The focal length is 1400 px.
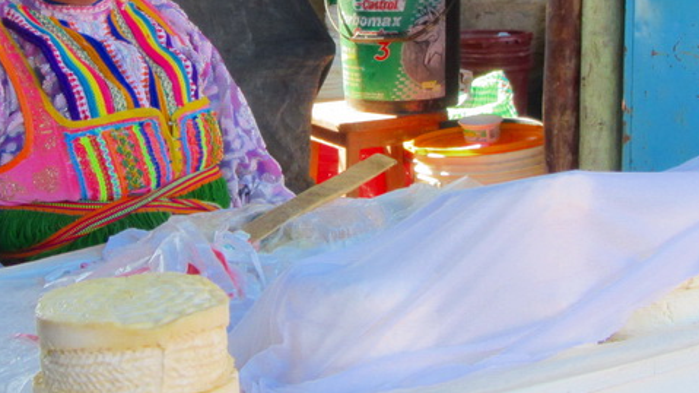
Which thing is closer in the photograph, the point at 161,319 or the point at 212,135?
the point at 161,319

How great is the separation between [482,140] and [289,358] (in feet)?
10.8

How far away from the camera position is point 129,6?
248cm

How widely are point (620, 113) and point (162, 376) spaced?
9.53 ft

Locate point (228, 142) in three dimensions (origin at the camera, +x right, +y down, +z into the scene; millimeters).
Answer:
(-226, -101, 2611)

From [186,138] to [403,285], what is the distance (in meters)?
1.13

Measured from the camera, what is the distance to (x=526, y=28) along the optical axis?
735 cm

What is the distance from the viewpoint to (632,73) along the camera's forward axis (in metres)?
3.81

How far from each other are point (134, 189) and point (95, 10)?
32cm

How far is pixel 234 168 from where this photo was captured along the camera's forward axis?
259 cm

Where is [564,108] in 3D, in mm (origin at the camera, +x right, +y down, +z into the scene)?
(611, -251, 4038)

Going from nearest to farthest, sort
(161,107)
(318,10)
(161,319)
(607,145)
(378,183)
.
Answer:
(161,319), (161,107), (607,145), (378,183), (318,10)

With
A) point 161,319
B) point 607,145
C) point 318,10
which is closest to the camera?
point 161,319

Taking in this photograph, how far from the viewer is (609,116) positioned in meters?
3.92

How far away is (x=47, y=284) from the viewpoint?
1787 millimetres

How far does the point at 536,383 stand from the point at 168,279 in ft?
1.20

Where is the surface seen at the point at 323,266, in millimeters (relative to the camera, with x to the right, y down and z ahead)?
(-29, 76, 1532)

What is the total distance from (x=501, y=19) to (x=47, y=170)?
5.16 metres

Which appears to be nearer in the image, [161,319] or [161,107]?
[161,319]

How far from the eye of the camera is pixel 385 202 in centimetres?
207

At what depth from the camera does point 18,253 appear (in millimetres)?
2265

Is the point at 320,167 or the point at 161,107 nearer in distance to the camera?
the point at 161,107

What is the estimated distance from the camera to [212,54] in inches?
103
